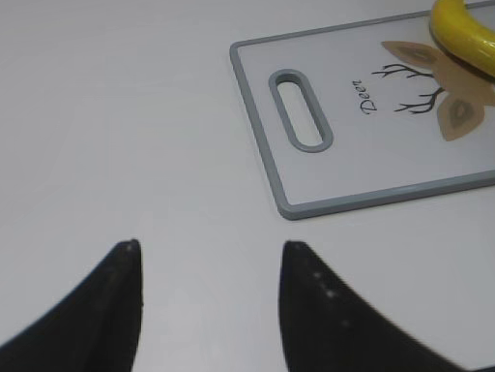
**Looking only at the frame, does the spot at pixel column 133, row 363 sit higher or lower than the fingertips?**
Lower.

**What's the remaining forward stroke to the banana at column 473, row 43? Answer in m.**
Around 0.362 meters.

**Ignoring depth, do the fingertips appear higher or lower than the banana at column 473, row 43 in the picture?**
Lower.

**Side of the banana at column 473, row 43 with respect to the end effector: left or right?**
Right.

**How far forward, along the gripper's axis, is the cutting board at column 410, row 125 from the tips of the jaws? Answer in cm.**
Around 31.3 centimeters.

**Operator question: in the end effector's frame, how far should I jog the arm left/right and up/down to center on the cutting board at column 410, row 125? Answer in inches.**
Right 7.3 inches, down 2.3 inches.

